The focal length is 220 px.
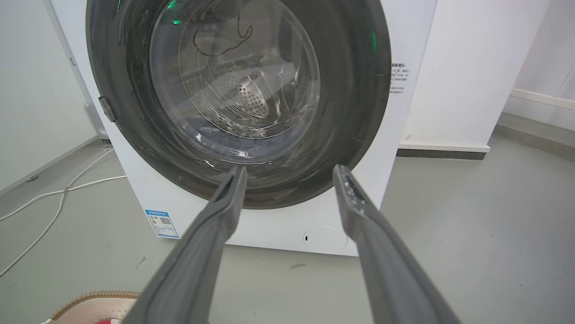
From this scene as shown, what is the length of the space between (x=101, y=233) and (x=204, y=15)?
2.609 ft

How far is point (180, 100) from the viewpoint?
0.432 m

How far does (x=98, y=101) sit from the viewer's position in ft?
1.418

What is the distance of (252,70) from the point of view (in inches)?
15.92

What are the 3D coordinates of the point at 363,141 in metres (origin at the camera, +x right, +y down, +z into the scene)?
(0.129, -0.029, 0.361)

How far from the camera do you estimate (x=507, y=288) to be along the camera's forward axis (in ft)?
1.781

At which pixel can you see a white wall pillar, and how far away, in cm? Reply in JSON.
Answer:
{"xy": [471, 71], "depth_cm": 81.1}

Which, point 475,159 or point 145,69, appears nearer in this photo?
point 145,69

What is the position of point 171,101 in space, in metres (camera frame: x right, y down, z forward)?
(-0.219, -0.112, 0.424)

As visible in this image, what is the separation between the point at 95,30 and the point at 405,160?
1.168 metres

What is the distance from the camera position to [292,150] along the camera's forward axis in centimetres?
42.3

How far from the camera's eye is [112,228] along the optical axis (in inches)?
29.71

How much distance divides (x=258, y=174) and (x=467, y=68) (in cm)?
91.1

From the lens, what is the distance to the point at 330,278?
589 millimetres

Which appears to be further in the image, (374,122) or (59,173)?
(59,173)

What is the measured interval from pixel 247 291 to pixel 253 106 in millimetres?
465

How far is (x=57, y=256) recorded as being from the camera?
2.158ft

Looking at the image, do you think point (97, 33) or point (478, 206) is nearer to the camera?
point (97, 33)
